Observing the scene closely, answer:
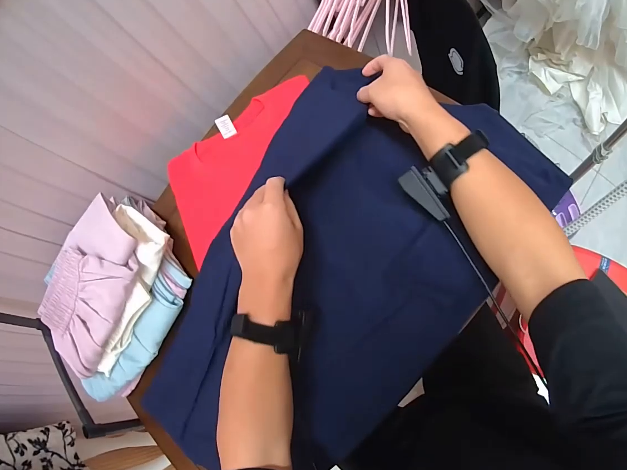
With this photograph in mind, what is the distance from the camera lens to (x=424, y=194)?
1.158 ft

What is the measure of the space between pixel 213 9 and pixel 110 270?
0.46 m

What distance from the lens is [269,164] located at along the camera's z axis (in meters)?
0.45

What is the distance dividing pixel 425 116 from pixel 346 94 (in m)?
0.15

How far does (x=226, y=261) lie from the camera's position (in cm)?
47.4

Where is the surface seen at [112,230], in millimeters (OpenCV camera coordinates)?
(-297, -3, 444)

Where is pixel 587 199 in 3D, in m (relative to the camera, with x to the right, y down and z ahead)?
(0.938, -0.113, 0.907)

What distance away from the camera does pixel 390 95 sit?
1.140ft

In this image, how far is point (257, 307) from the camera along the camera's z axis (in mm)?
337

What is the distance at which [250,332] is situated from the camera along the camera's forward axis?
1.062 feet

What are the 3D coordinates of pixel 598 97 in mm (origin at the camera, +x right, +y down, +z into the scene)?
(1014, -493, 846)

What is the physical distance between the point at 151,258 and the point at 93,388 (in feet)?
0.98

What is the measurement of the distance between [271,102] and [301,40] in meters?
0.16

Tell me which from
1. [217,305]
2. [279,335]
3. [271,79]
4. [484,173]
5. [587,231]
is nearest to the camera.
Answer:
[484,173]

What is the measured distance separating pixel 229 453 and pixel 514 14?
1307 millimetres

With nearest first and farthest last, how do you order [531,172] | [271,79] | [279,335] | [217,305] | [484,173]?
[484,173], [279,335], [531,172], [217,305], [271,79]

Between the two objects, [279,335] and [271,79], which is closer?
[279,335]

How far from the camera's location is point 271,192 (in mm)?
359

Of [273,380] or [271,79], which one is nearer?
[273,380]

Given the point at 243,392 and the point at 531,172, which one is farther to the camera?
the point at 531,172

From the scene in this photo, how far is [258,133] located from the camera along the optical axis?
1.700 ft

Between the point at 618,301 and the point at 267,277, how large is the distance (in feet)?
2.27

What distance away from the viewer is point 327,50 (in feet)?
1.84
